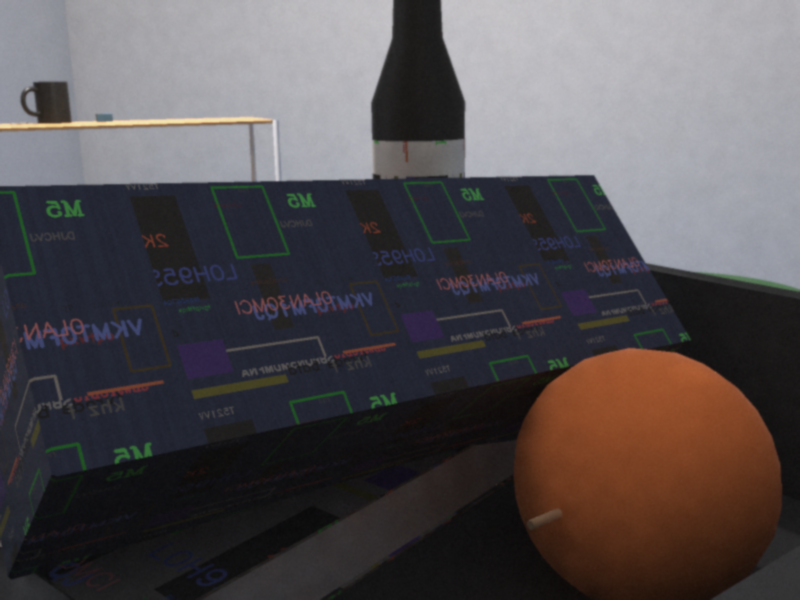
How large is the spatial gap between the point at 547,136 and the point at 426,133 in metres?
2.988

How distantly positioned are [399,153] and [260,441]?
0.345 metres

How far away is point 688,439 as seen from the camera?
0.202 m

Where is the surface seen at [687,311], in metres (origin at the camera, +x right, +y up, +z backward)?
(0.110, -0.004, -0.319)

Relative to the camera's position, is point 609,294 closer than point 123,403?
No

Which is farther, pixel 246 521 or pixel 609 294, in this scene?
pixel 609 294

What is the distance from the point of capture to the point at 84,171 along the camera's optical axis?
4.344m

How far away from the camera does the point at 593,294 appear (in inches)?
10.47

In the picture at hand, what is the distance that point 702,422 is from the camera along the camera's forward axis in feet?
0.672

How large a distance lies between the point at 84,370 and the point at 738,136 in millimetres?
3286

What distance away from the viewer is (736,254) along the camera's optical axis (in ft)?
10.533

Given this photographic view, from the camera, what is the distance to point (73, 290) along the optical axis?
181 millimetres

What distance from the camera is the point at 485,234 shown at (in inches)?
10.10

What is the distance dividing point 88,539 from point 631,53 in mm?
3290

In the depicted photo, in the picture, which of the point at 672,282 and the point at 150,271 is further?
the point at 672,282

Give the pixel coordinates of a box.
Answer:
[284,339]

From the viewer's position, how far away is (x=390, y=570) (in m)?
0.255

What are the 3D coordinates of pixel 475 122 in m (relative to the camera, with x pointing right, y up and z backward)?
(0.316, 0.742, -3.484)
